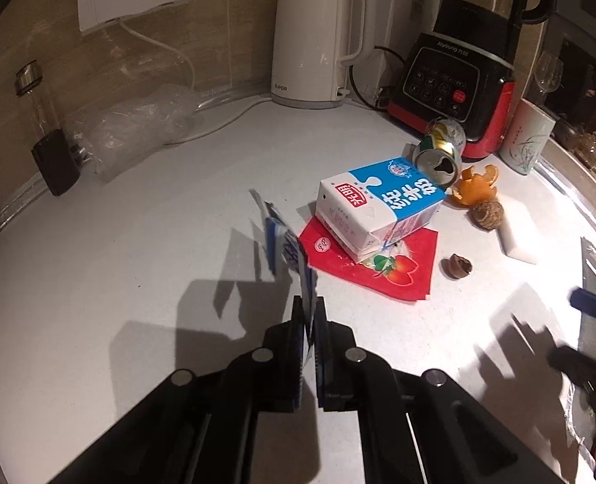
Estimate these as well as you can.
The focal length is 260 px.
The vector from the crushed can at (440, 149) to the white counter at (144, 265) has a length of 31.7 cm.
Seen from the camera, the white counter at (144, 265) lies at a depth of 19.9 cm.
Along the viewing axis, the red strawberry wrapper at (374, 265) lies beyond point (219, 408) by 14.9 cm.
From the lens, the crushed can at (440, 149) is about 23.4 cm away.
